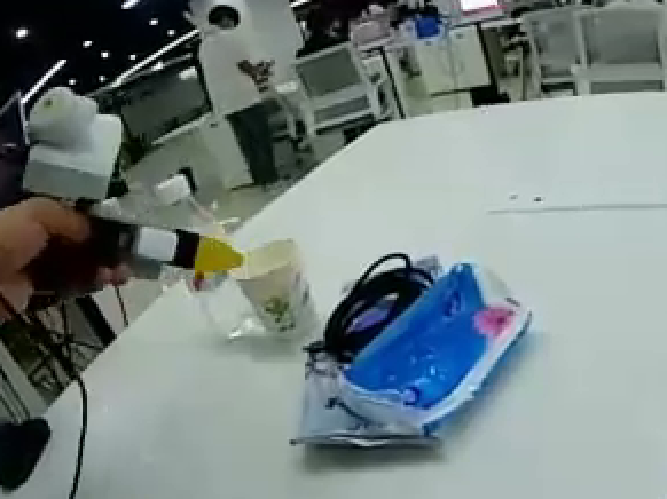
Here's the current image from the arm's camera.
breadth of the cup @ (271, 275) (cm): 6
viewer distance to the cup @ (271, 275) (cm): 41
